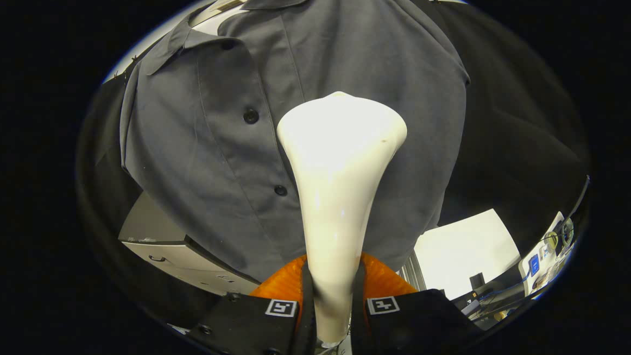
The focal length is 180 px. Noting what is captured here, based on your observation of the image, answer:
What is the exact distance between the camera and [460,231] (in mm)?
545

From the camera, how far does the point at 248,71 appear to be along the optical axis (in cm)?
12.7

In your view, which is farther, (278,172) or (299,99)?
(278,172)

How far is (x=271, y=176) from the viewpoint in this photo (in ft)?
0.64

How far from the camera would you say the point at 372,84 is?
13.5cm

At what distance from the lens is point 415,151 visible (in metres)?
0.17

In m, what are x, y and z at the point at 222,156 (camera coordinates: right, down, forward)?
(-0.107, -0.028, 0.184)

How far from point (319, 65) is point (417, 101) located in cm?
10.1

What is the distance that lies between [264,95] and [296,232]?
0.675 ft

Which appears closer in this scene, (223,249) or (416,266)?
(223,249)

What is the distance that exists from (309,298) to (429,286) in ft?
2.17

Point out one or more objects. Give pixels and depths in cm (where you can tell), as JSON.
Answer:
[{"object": "grey button-up shirt", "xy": [328, 61], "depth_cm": 12.6}, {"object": "grey box-like cabinet", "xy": [165, 240]}, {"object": "white garment steamer", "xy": [336, 197], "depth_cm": 10.0}]

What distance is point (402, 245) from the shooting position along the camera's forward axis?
263 mm

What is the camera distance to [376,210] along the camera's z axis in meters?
0.22

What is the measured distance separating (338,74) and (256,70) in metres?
0.07

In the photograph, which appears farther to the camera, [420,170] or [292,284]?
[420,170]

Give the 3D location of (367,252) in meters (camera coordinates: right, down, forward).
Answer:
(0.090, 0.151, 0.277)

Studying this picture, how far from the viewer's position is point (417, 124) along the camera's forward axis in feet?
0.50
